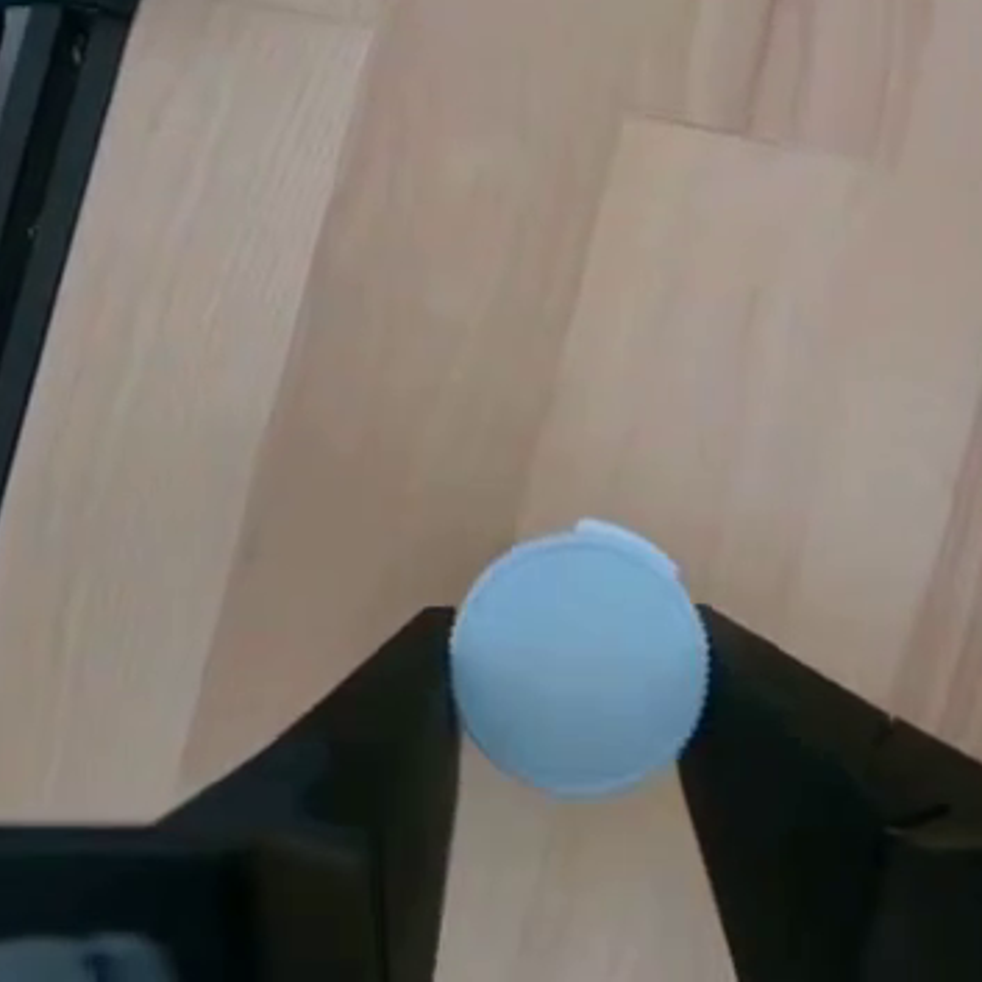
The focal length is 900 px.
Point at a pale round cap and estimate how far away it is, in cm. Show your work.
Pixel: (582, 663)
Opposite edges: (533, 541), (624, 789)
Apparent span = sqrt((624 - 533)^2 + (789 - 541)^2) = 264 px
Real span ≈ 2.6 cm
Depth = focal length * real span / apparent span = 900 * 2.6 / 264 = 8.9 cm
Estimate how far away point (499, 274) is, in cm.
15.7
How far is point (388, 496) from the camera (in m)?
0.157
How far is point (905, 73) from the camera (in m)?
0.152
